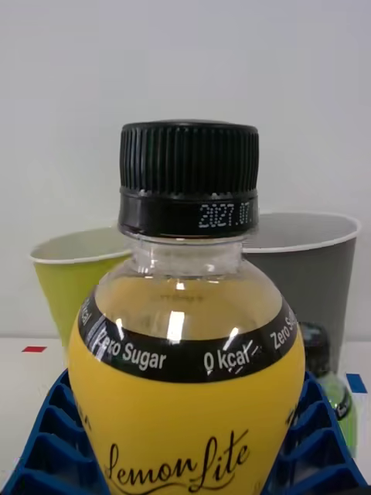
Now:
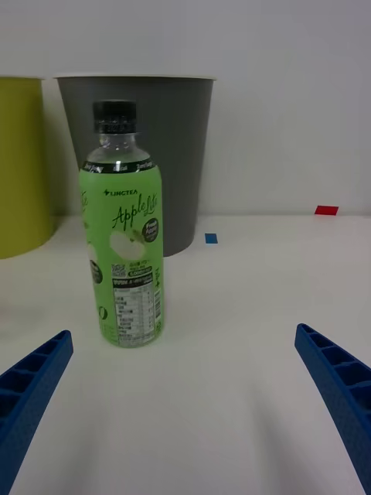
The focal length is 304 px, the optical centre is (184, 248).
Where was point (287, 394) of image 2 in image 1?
out of view
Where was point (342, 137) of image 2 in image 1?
out of view
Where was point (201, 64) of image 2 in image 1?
[331, 194]
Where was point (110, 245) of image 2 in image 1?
out of view
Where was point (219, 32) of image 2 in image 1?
[351, 163]
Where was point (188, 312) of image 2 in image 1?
out of view
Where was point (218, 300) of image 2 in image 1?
out of view
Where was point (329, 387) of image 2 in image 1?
on the gripper
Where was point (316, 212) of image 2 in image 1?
out of view
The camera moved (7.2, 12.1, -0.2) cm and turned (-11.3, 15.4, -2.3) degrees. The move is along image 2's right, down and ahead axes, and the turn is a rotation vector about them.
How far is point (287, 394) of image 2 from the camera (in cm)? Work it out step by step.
Match in image 1: out of view, so can't triangulate
Depth ≈ 24.5 cm
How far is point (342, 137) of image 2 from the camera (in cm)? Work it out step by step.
Match in image 1: out of view, so can't triangulate
Depth ≈ 53.2 cm
